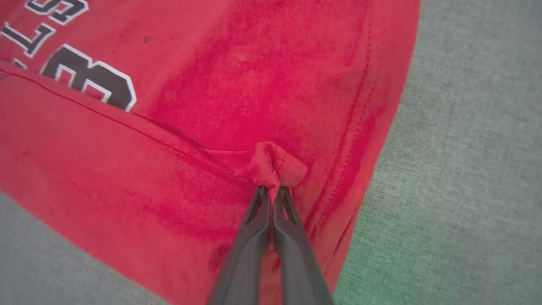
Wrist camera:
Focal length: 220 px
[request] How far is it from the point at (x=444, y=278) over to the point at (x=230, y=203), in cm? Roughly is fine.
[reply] 11
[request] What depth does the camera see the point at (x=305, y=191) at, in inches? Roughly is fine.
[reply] 4
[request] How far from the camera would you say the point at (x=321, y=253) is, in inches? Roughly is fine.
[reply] 4
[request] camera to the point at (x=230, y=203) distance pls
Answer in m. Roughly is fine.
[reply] 0.11
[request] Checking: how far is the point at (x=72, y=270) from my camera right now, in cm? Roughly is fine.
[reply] 12
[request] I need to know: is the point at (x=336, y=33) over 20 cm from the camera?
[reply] no
